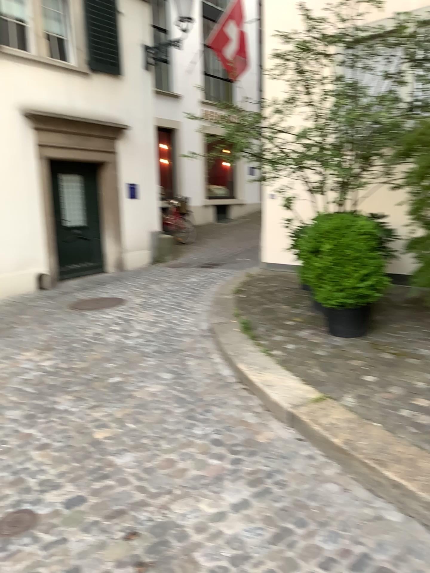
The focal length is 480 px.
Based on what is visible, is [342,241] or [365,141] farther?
[342,241]

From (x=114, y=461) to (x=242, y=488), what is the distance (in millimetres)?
726

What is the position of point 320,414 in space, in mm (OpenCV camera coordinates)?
(633, 785, 2902)

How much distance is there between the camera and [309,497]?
232cm

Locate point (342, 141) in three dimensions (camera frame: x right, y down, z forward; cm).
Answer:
(97, -110, 366)

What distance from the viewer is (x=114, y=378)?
3.76m

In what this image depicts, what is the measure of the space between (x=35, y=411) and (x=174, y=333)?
1.86m

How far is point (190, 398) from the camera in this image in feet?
11.2

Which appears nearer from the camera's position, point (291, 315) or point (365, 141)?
point (365, 141)

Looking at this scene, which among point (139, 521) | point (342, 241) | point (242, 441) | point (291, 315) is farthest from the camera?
point (291, 315)

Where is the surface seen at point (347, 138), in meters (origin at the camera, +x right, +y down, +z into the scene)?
(1.00, -1.11, 3.64)

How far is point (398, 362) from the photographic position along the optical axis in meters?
3.58

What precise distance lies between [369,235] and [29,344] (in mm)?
3327

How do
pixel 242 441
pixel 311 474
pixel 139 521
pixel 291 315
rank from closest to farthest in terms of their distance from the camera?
pixel 139 521, pixel 311 474, pixel 242 441, pixel 291 315

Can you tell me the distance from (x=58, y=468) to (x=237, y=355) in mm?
1822

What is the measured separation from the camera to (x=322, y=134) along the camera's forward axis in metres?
3.67

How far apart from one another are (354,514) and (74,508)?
4.27ft

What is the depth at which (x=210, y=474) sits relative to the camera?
8.18 feet

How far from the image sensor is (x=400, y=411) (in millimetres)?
2834

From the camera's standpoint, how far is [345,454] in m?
2.57

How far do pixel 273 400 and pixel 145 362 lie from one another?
1.31 meters

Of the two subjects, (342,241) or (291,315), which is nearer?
(342,241)

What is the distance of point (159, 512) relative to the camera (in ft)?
7.25
